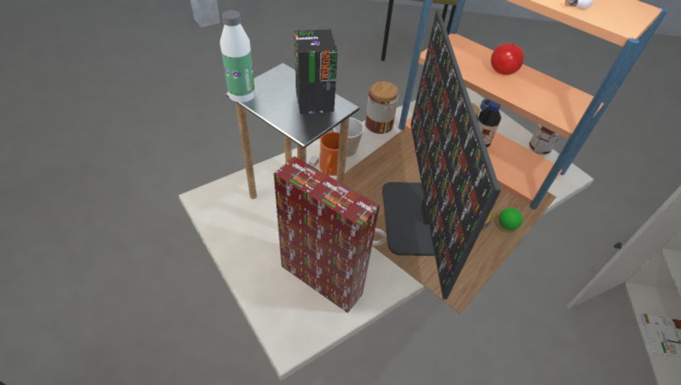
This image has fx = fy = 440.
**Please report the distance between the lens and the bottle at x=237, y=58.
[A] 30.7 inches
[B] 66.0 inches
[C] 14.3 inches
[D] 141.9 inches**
A

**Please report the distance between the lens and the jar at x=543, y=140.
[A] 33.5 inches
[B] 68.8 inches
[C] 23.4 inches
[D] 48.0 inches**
D

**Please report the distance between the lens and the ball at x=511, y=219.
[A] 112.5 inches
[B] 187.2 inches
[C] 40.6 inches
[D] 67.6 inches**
C

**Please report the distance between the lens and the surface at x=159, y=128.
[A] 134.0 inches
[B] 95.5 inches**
B

